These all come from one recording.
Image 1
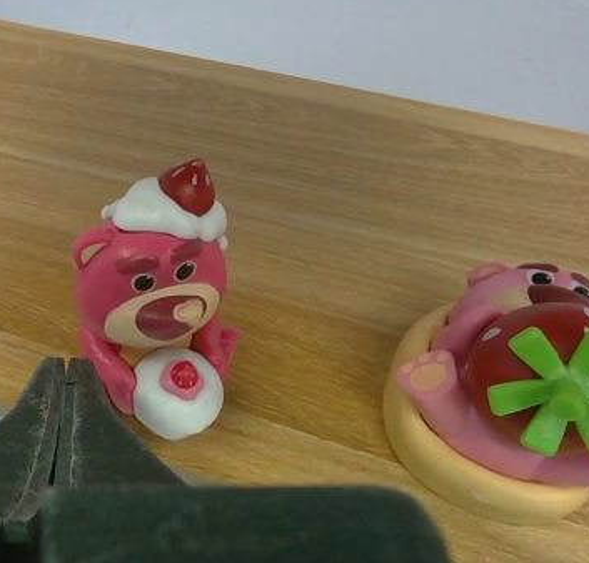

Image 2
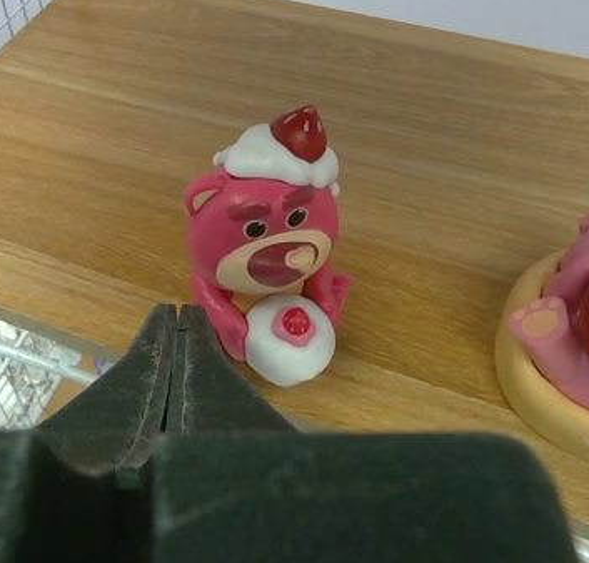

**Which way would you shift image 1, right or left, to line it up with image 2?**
right

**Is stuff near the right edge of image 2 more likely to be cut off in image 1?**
no

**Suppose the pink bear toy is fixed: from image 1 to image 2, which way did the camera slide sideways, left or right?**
left

